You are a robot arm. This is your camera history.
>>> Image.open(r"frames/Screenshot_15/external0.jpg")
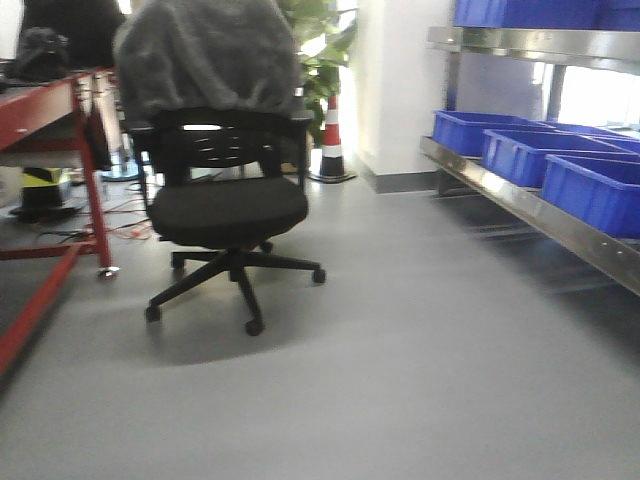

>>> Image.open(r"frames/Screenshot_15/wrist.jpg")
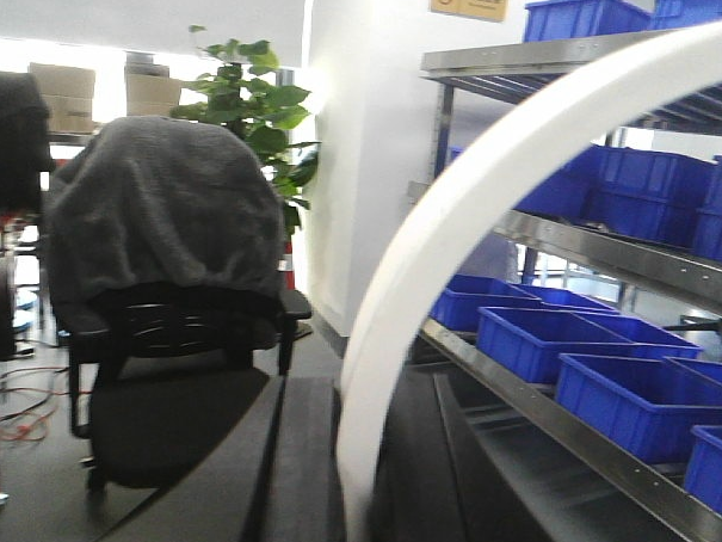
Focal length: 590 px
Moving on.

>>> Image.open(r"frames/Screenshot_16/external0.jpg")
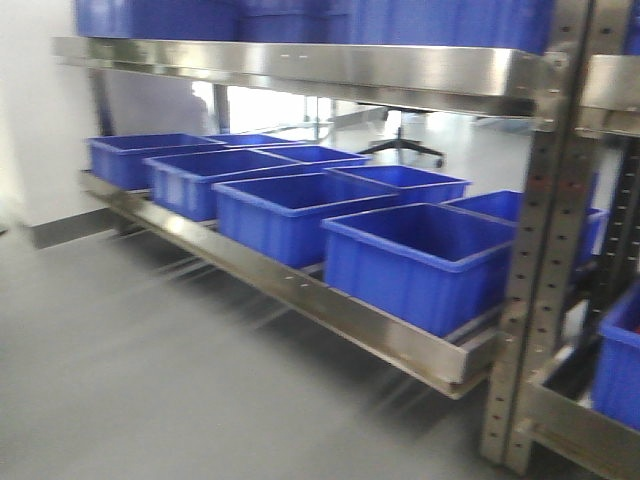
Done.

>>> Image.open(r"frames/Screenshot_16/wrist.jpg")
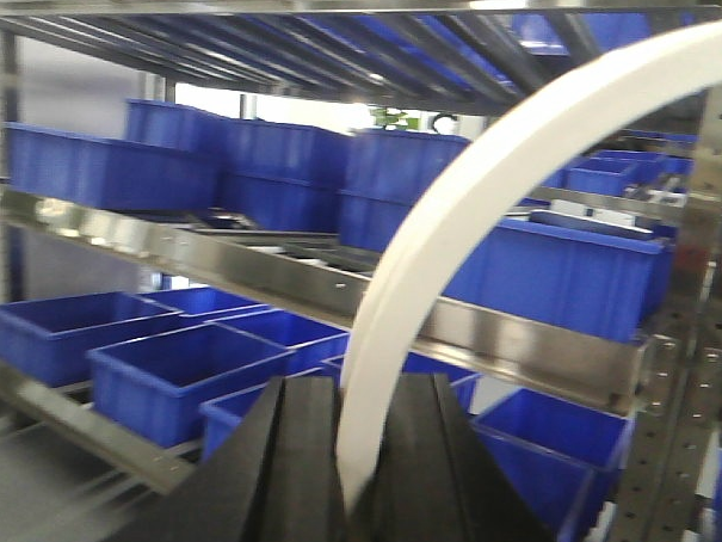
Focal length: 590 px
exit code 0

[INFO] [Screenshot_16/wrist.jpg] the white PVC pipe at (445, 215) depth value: 0.09 m.
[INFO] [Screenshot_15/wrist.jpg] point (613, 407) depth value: 1.64 m.
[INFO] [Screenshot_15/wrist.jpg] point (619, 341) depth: 2.09 m.
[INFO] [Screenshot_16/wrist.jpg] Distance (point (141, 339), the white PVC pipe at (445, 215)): 1.76 m.
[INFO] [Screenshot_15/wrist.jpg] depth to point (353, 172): 2.56 m.
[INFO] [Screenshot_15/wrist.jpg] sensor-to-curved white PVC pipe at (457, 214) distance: 0.08 m.
